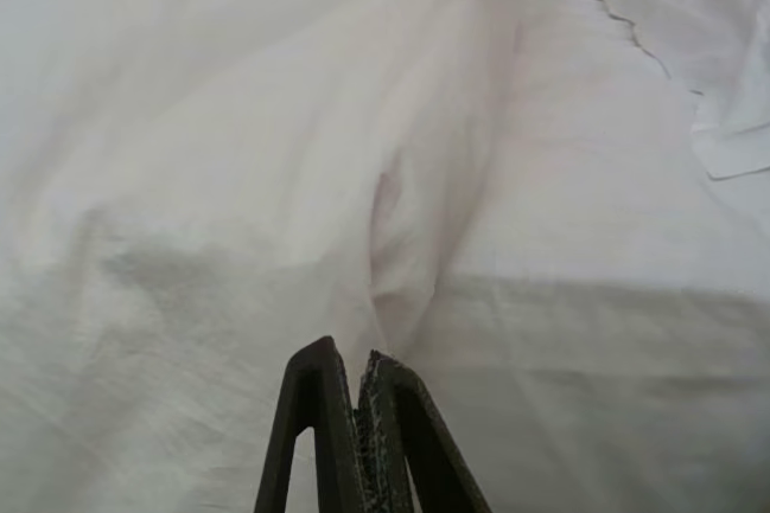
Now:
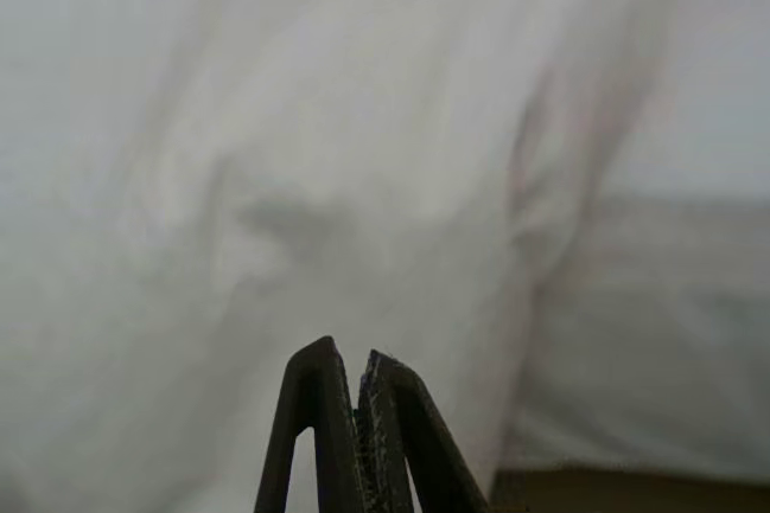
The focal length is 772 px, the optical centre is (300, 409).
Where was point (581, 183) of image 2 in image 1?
[434, 252]
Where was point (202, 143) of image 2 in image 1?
[75, 199]
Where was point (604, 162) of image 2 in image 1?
[454, 242]
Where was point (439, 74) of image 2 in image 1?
[304, 152]
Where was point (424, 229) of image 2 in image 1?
[288, 278]
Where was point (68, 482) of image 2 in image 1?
out of view
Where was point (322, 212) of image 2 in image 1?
[190, 264]
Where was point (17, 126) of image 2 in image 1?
out of view
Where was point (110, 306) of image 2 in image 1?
out of view
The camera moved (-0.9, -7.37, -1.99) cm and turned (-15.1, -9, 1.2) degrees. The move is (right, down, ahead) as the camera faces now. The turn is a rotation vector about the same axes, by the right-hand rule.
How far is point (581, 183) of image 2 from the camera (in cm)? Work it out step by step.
Same point in image 1: (434, 252)
Lens distortion: small
With the camera's turn undone = (434, 252) rotated by (15.1, 9, -1.2) degrees = (578, 5)
Parallax in y = 5 - 183 = -178 px
Pixels from centre = 5 - 409 = -404 px
Depth = (focal length · move down - pixels from centre · move ahead) / parallax = (772 · (-7.37) - (-404) · (-1.99)) / (-178) = (-5689.64 - 803.96) / (-178) = -6493.6 / (-178) = 36.5 cm
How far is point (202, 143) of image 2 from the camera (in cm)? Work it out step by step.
Same point in image 1: (75, 199)
Lens distortion: small
With the camera's turn undone = (75, 199) rotated by (15.1, 9, -1.2) degrees = (178, -26)
Parallax in y = -26 - 143 = -169 px
Pixels from centre = -26 - 409 = -435 px
Depth = (focal length · move down - pixels from centre · move ahead) / parallax = (772 · (-7.37) - (-435) · (-1.99)) / (-169) = (-5689.64 - 865.65) / (-169) = -6555.29 / (-169) = 38.8 cm
